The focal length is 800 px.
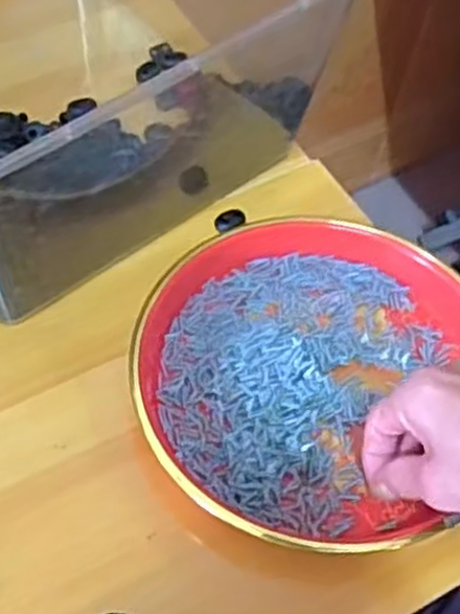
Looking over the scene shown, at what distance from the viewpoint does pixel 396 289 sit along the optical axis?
52.2cm

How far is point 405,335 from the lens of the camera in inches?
20.06

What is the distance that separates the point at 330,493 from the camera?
439 millimetres

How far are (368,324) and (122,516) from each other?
19.3 centimetres

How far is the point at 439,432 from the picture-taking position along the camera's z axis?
37.0cm

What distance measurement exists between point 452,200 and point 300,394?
2.690ft

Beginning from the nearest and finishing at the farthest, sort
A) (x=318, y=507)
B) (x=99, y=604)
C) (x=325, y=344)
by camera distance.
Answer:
(x=99, y=604) < (x=318, y=507) < (x=325, y=344)

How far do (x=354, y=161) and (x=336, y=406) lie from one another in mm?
805

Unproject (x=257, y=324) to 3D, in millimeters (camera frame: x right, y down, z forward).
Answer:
(17, 12, 492)

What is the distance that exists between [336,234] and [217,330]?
0.107 m

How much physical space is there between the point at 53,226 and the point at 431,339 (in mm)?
239

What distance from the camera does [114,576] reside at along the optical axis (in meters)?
0.400

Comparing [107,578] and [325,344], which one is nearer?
[107,578]

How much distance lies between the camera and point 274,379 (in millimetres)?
463

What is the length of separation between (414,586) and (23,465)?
0.230 metres

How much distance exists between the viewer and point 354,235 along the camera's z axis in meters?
0.535

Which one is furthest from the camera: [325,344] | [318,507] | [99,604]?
[325,344]

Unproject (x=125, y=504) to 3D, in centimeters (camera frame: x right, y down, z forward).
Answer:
(-5.7, 10.9, 42.6)

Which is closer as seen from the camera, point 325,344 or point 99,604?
point 99,604

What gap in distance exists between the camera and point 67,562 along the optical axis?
1.318 feet

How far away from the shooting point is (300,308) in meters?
0.510

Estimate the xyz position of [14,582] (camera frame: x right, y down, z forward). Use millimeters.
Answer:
(-113, 143, 393)

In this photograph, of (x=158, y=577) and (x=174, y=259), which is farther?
(x=174, y=259)
